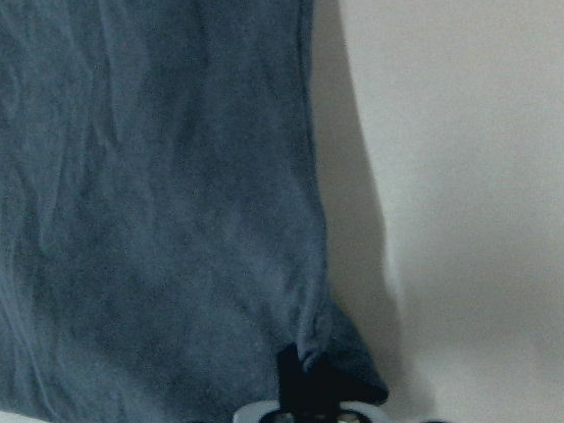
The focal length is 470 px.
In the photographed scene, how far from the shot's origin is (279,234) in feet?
0.609

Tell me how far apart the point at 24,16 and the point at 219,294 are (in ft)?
0.505

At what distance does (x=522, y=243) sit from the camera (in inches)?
6.30

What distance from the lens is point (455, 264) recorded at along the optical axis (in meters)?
0.169

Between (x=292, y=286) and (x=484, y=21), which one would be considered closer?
(x=484, y=21)

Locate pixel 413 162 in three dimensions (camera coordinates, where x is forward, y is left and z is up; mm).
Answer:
(171, -47, 18)

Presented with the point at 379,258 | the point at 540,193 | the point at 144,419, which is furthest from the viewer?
the point at 144,419

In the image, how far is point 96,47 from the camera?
20.0 cm

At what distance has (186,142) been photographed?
192 millimetres

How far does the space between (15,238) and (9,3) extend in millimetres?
109

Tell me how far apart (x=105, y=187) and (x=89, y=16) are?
7.3cm

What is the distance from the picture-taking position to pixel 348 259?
183 mm

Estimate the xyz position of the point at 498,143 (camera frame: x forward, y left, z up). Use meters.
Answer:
(0.160, -0.072, 0.023)

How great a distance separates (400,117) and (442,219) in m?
0.039

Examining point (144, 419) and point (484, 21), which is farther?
point (144, 419)

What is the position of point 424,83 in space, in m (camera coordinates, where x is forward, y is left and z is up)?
(0.167, -0.050, 0.045)

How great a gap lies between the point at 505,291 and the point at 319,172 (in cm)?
7.7

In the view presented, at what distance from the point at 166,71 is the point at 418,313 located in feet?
0.446

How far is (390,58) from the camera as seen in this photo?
170 mm

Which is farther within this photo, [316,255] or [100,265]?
[100,265]

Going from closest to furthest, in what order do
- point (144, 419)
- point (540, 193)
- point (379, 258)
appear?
point (540, 193)
point (379, 258)
point (144, 419)

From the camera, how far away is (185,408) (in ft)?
0.668

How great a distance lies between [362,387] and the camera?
0.160 meters
